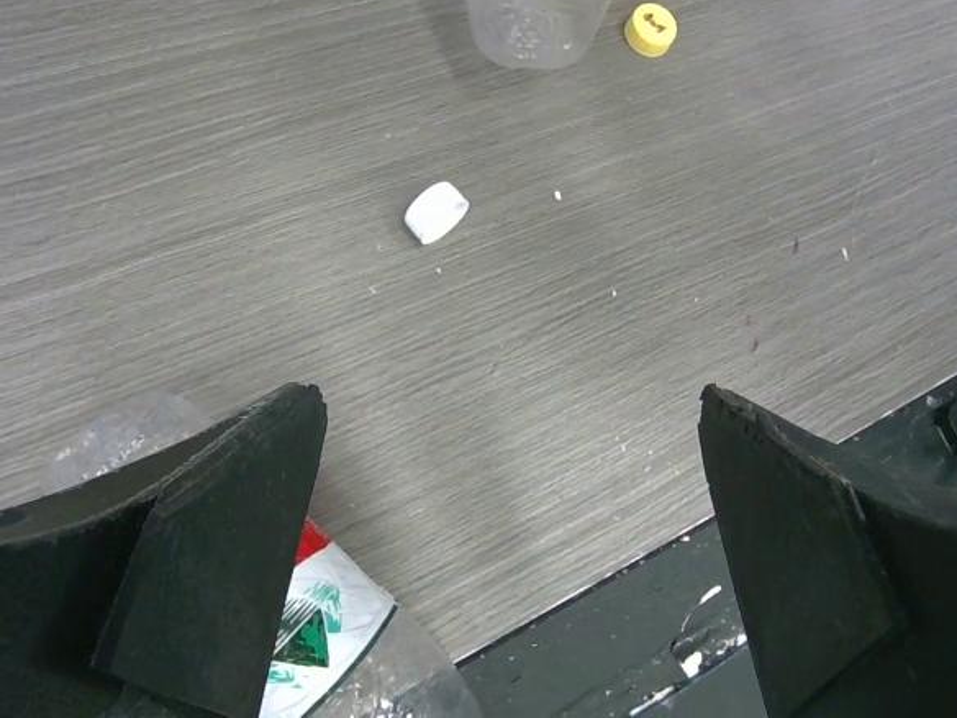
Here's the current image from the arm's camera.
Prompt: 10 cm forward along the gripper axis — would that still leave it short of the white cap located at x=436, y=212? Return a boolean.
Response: True

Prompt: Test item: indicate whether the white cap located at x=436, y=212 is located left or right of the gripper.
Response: Left

